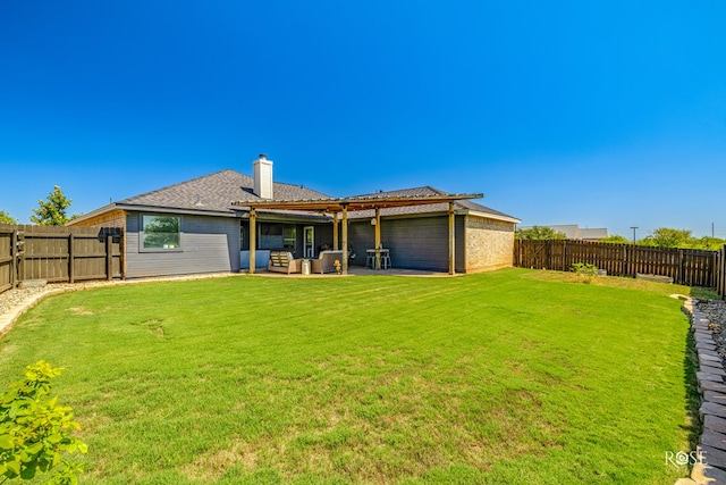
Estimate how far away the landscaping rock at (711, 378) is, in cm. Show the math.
Opposite edges: (696, 376), (725, 379)
Actual span ≈ 32.8 cm
Span in the image = √((725 − 696)² + (379 − 376)²) = 29 px
Focal length ≈ 320 px
Depth = focal length × actual span / span in the image = 320 × 32.8 / 29 = 361.9 cm
